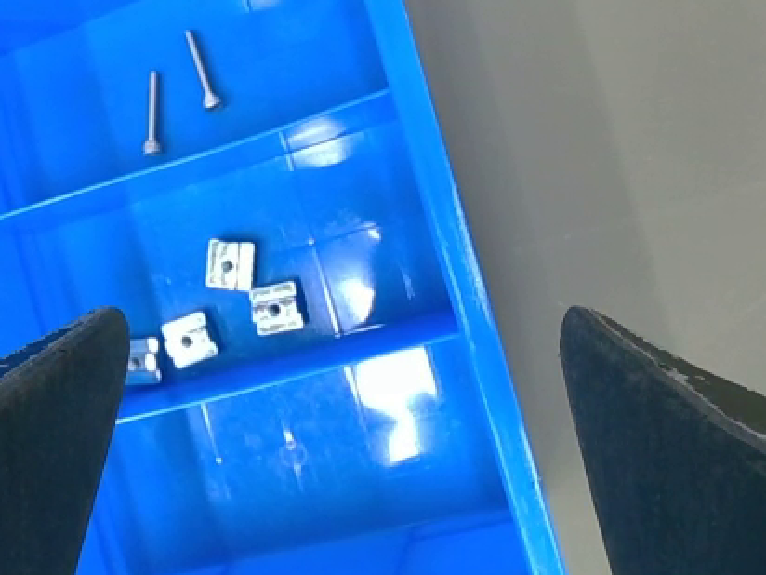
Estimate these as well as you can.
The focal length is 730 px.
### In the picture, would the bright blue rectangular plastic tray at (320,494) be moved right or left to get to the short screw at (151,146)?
Left

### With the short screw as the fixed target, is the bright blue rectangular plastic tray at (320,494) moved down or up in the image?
Up

